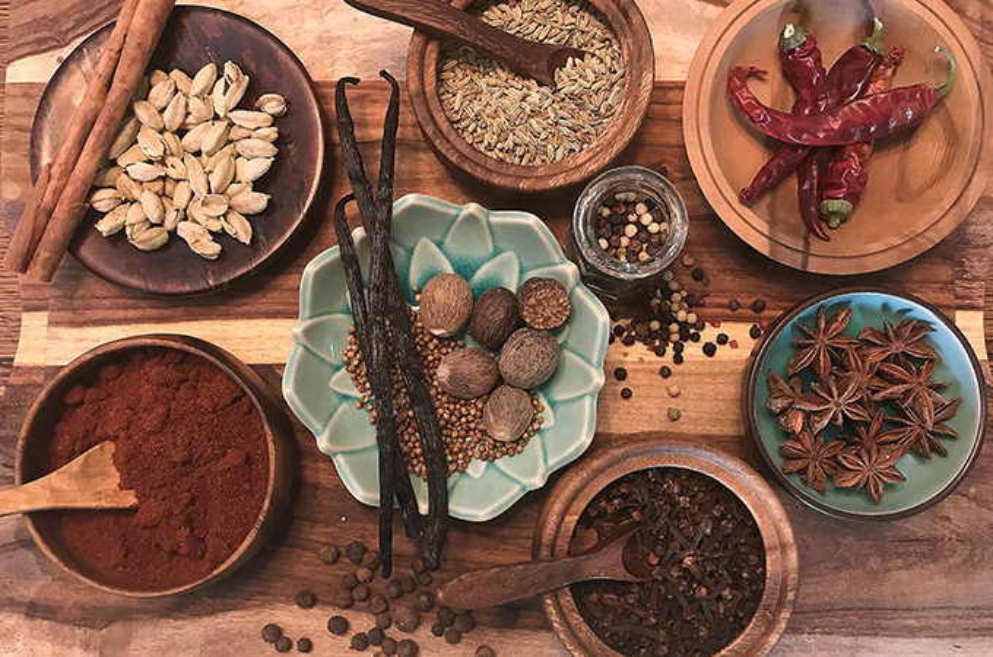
I want to know how far the dark wooden bowl at pixel [279, 181] is from the camera. Answer in a sentence.

Its depth is about 11.8 in.

Which one's further back, the wooden spoon at pixel [546, 574] or the teal plate at pixel [485, 270]? Tell me briefly.

Looks like the teal plate.

distance from camera to the bowl of red paprika powder at pixel [167, 463]? Tell me briefly.

Roughly 11.2 in from the viewpoint.

What depth does the camera see the spot at [21, 6] at? Tell me briefly.

Estimated at 12.6 in.

